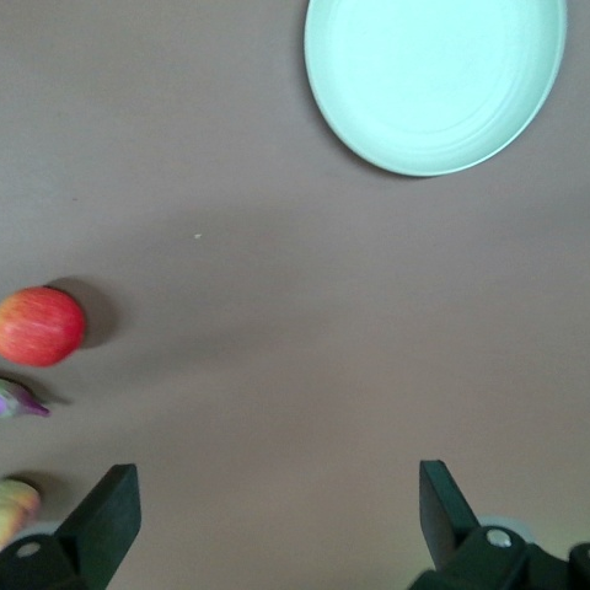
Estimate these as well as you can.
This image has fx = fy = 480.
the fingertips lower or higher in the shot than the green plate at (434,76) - Lower
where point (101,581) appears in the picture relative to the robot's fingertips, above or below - Below
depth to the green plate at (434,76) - 0.434 m
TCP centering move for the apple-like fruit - Left by 0.236 m and up by 0.004 m
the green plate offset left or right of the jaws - Right by 0.127 m
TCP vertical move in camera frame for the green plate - Up
